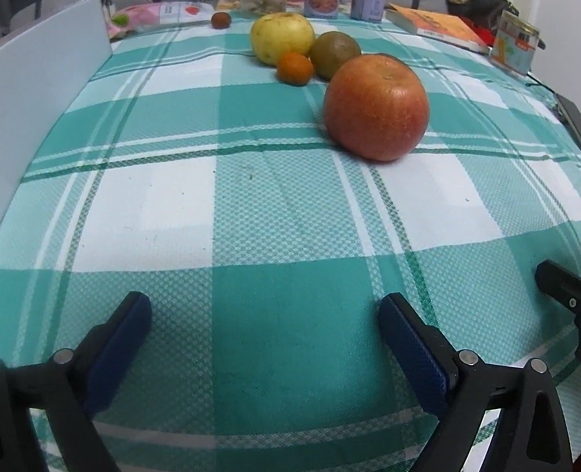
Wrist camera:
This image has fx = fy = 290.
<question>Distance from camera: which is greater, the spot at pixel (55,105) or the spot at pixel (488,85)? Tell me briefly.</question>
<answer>The spot at pixel (488,85) lies farther out.</answer>
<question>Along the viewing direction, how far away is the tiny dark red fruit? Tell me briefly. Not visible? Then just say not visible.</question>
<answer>Estimated at 13.1 inches.</answer>
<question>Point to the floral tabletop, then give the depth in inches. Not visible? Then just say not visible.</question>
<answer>not visible</answer>
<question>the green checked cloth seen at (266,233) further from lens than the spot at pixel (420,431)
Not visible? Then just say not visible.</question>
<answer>Yes</answer>
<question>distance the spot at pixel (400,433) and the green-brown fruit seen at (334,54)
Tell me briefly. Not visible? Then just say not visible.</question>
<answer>My estimate is 10.3 inches.</answer>
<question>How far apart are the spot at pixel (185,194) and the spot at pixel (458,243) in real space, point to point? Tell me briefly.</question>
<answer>6.0 inches or so.</answer>
